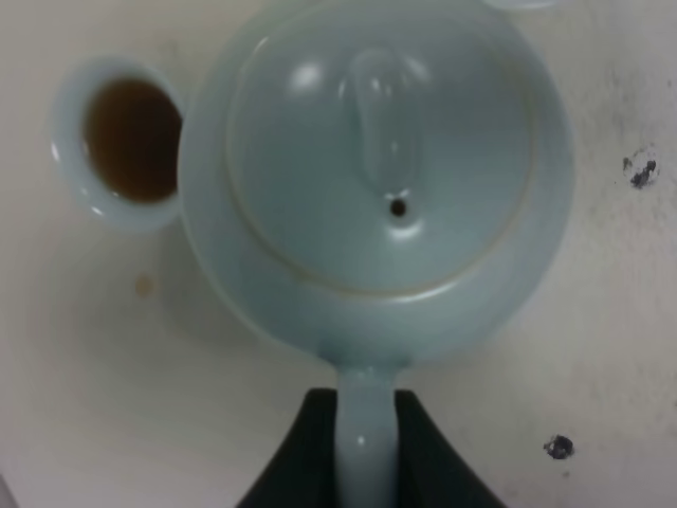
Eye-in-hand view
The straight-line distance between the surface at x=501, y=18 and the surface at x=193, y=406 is 0.202 m.
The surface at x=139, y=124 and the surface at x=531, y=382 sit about 0.170 m from each other.
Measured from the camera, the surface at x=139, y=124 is 0.238 m away.
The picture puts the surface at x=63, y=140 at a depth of 0.227 m.
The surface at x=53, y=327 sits 0.304 m from the camera.
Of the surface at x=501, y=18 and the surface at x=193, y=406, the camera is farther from the surface at x=193, y=406.
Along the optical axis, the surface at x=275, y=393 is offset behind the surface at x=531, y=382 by 0.039 m.
